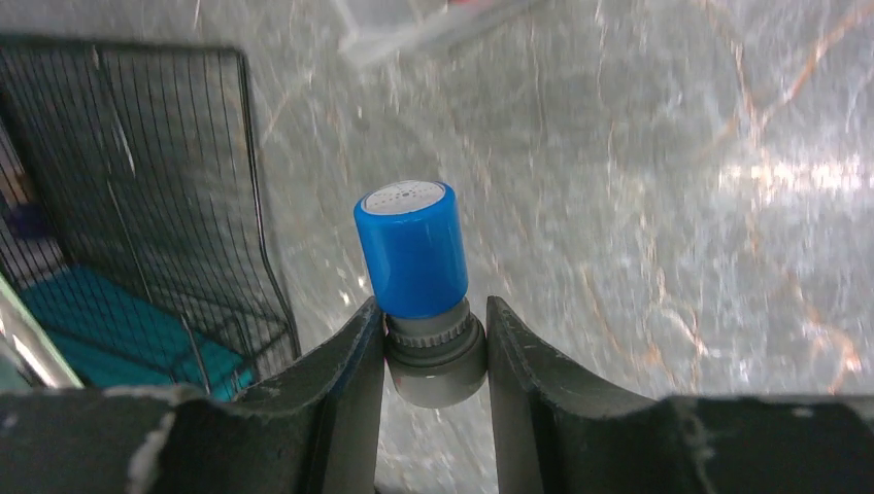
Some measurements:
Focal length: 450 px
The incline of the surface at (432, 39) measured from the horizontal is 0°.
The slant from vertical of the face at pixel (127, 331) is 3°.
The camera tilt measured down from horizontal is 55°.
